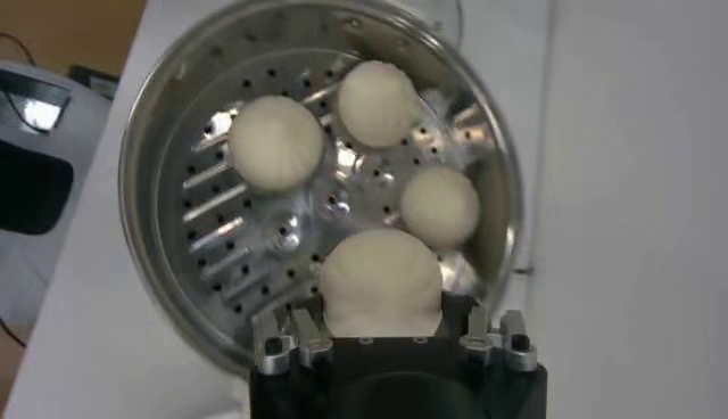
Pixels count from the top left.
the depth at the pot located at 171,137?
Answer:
The depth is 290 mm.
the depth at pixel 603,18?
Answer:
The depth is 577 mm.
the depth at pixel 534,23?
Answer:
The depth is 653 mm.
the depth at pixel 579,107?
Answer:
The depth is 581 mm.
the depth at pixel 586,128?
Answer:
The depth is 561 mm.
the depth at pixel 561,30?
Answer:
The depth is 657 mm.
